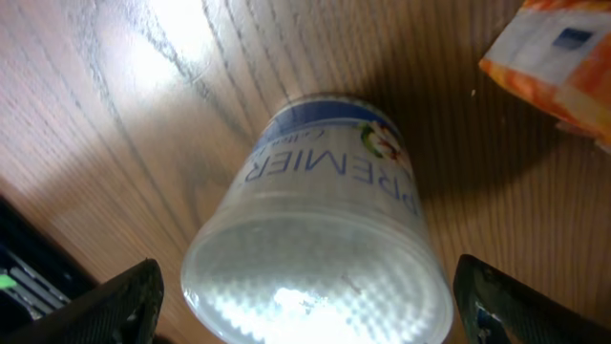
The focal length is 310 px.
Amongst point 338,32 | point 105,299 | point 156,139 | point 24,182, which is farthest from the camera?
point 24,182

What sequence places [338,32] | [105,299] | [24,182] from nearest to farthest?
[105,299] → [338,32] → [24,182]

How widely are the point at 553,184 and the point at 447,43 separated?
88 millimetres

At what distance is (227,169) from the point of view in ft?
0.562

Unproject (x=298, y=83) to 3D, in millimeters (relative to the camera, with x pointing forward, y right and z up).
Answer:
(137, -2, 38)

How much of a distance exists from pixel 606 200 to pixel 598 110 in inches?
4.13

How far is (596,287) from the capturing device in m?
0.177

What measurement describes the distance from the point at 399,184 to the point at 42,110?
0.627 feet

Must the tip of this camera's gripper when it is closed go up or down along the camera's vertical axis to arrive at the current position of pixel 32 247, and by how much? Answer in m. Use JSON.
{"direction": "down", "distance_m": 0.023}

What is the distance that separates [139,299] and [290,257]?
0.044m

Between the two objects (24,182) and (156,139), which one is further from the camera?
(24,182)

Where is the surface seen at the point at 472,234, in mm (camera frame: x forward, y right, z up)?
(170, 93, -35)

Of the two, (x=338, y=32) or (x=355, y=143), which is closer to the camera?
(x=355, y=143)

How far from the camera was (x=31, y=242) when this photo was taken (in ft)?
0.764

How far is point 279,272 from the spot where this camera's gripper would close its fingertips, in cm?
1.5

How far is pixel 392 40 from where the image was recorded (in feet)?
0.397

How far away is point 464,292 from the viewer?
91mm

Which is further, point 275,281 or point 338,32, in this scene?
point 338,32

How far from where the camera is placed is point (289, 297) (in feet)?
0.288

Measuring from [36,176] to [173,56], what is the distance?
14.1cm

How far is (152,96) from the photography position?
5.99 inches

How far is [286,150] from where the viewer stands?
10.1 centimetres

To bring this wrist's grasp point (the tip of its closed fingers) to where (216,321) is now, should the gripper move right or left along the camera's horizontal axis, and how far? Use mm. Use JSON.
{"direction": "left", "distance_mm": 27}

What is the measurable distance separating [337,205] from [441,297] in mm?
37

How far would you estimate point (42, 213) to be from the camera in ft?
0.724

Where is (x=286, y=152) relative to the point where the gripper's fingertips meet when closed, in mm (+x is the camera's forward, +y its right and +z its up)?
(5, -5, 41)

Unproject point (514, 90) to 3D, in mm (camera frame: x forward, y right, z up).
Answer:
(99, 68, 26)
